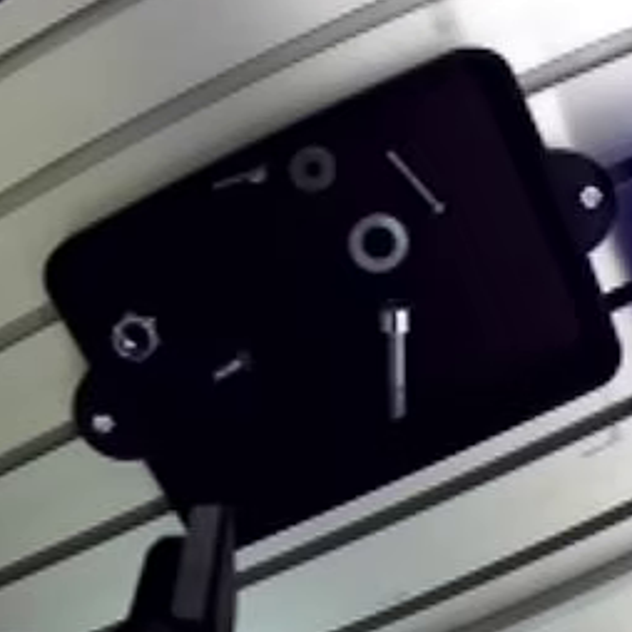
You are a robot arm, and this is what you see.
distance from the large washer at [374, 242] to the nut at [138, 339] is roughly 10.3 cm
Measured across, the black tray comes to 15.0 cm.
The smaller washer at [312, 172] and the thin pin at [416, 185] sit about 4.1 cm from each other.
